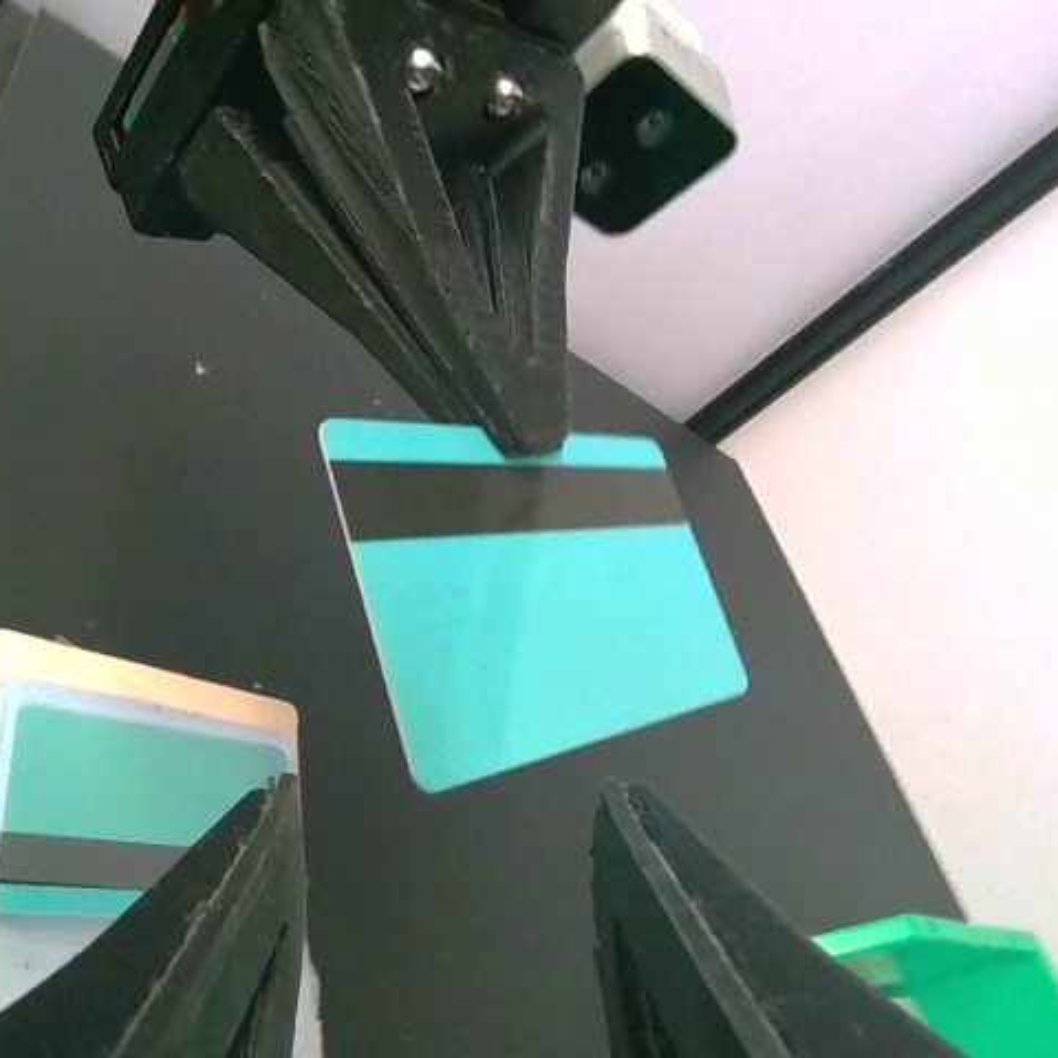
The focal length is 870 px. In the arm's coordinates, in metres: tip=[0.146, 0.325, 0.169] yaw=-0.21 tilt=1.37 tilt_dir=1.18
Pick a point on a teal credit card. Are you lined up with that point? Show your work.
Teal credit card: pixel (545, 611)
Going straight down, the gripper lands: below the image
Gap right in the image ≈ 0.019 m
Gap up in the image ≈ 0.044 m
Image right, in the arm's axes = (cos(yaw), sin(yaw)) = (cos(-0.21), sin(-0.21)) = (0.978, -0.208)
Image up, in the arm's axes = (-sin(yaw), cos(yaw)) = (0.208, 0.978)
Move = gap right × image right + gap up × image up = 0.019 × (0.978, -0.208) + 0.044 × (0.208, 0.978) = (0.028, 0.039) m
New position = tip + move = (0.146, 0.325) + (0.028, 0.039) = (0.174, 0.364) m
Distance to move = √(0.028² + 0.039²) = 0.048 m
Lined up (within 0.02 m)? 0.048 ≥ 0.02, so no
